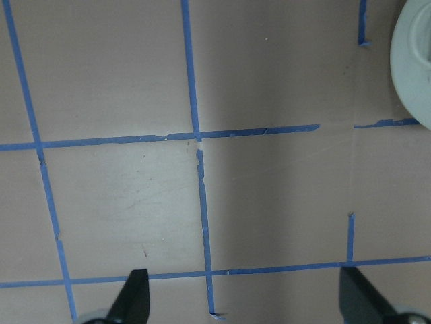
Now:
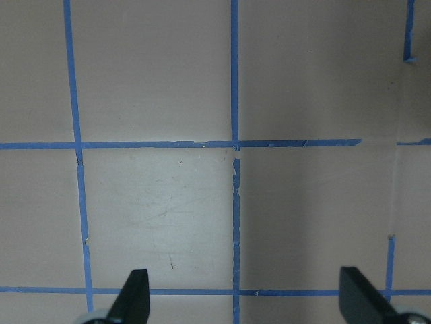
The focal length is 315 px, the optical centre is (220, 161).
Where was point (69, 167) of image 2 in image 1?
[32, 167]
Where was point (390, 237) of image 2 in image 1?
[349, 215]
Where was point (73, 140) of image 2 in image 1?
[32, 140]
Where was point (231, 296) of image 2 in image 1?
[204, 277]
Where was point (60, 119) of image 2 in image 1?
[16, 120]
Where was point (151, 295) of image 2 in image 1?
hidden
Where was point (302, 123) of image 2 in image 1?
[262, 112]
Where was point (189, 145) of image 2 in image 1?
[151, 139]
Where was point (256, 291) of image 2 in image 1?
[228, 271]
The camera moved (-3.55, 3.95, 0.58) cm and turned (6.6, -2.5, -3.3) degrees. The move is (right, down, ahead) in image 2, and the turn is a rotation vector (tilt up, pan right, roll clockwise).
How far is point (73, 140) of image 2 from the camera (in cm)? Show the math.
Match in image 1: (32, 140)
Lens distortion: small
Corrected for the turn = (32, 140) rotated by (-6.6, 2.5, 3.3) degrees = (51, 166)
Parallax in y = 166 − 140 = 26 px
Pixels from centre = 166 − 161 = 5 px
Depth = (focal length × move down − pixels from centre × move ahead) / parallax = (315 × 3.95 − 5 × 0.58) / 26 = (1244.25 − 2.9) / 26 = 1241.35 / 26 = 47.7 cm
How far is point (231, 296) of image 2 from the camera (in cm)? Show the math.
Match in image 1: (204, 277)
Lens distortion: small
Corrected for the turn = (204, 277) rotated by (-6.6, 2.5, 3.3) degrees = (209, 319)
Parallax in y = 319 − 296 = 23 px
Pixels from centre = 319 − 161 = 158 px
Depth = (focal length × move down − pixels from centre × move ahead) / parallax = (315 × 3.95 − 158 × 0.58) / 23 = (1244.25 − 91.64) / 23 = 1152.61 / 23 = 50.1 cm
